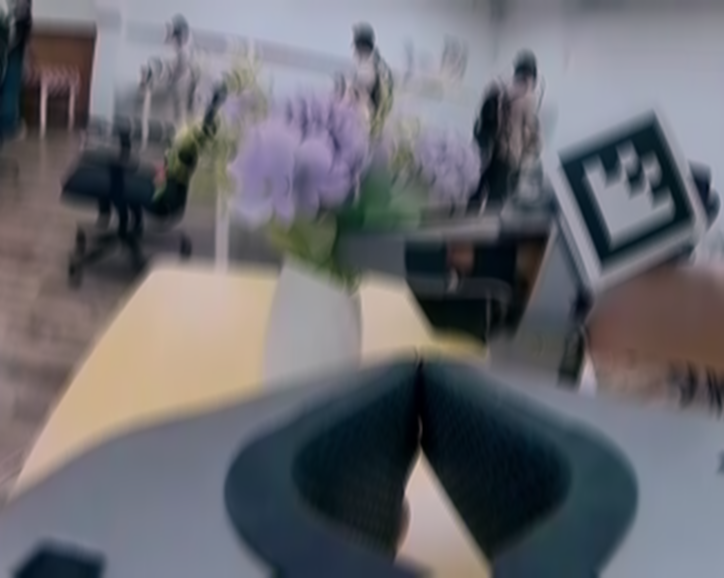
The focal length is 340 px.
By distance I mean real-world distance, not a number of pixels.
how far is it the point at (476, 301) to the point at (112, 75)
~242.7 in

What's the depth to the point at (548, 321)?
~5.8 in

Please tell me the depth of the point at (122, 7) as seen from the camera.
~133.7 in

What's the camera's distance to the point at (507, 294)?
~6.5 in

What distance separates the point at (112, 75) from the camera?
~155.2 in

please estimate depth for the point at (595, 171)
~4.6 in

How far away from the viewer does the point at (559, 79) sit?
~139.1 in

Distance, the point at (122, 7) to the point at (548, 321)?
~245.6 in

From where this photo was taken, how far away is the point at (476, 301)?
~7.9 in

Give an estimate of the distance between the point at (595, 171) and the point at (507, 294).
~2.9 in

